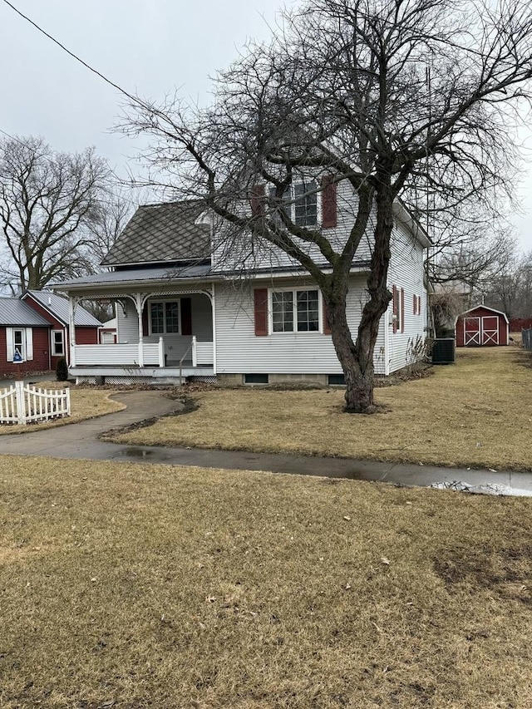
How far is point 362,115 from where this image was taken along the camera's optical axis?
820cm

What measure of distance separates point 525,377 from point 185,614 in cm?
1584

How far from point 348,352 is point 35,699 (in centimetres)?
858

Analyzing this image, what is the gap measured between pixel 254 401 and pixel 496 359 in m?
16.9

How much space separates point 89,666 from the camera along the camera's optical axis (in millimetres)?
2547

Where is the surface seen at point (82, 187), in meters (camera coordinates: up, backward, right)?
(12.20, -36.56, -13.39)

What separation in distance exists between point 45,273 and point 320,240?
31426mm

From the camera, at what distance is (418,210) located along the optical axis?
9.89m

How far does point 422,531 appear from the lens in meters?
4.19

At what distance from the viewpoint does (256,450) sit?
7195 mm

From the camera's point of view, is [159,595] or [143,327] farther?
[143,327]

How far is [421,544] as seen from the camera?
3916 millimetres

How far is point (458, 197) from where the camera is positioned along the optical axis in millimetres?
10180

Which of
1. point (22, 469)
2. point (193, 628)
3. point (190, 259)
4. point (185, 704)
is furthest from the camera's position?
point (190, 259)

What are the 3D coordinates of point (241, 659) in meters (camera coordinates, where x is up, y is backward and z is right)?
(-1.57, -2.58, -0.13)

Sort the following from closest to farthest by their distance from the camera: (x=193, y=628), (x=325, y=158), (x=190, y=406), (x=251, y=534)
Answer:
(x=193, y=628) → (x=251, y=534) → (x=325, y=158) → (x=190, y=406)

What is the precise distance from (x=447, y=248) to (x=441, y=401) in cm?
1531

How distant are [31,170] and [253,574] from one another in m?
38.3

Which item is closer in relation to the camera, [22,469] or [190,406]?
[22,469]

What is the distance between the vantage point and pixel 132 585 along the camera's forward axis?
3.36 meters

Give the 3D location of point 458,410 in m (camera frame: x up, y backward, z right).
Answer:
(-1.13, -10.17, 3.91)

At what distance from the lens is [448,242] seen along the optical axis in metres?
23.4

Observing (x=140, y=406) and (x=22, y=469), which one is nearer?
(x=22, y=469)
